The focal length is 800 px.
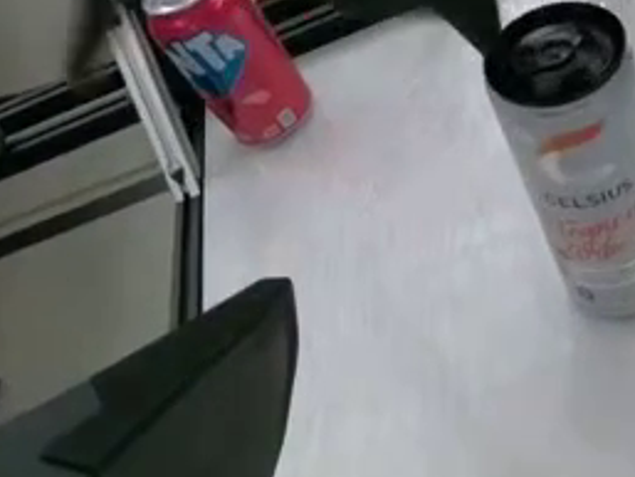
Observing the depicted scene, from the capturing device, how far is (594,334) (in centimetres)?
38.8

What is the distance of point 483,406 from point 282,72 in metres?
0.271

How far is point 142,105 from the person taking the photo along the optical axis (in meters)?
0.593

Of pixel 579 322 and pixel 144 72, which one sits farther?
pixel 144 72

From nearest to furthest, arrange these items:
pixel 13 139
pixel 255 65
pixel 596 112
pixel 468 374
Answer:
pixel 596 112, pixel 468 374, pixel 255 65, pixel 13 139

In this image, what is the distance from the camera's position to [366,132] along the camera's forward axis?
550mm

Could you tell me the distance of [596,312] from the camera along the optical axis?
385mm

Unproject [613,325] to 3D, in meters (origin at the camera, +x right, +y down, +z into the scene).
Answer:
(0.147, 0.043, 0.385)

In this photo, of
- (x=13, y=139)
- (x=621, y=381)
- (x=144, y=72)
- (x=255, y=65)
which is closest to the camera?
(x=621, y=381)

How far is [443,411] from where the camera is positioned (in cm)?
40.4

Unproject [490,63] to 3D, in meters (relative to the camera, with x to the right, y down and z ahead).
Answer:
(0.065, -0.066, 0.295)

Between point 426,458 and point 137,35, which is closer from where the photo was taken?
point 426,458

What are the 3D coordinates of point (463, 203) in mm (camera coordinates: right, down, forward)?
(87, -21, 475)

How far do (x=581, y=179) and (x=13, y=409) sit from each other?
70.18 inches

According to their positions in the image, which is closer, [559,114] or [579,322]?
[559,114]

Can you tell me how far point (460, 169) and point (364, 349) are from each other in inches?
5.03

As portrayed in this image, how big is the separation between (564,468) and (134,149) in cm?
43.0

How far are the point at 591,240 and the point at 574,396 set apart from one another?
8.7 cm

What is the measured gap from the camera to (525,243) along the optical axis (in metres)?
0.438

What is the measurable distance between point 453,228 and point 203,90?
0.645 feet

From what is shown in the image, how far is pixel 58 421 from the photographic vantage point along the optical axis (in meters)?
0.072

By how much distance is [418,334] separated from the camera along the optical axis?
437 mm

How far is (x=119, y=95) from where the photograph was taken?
683 millimetres
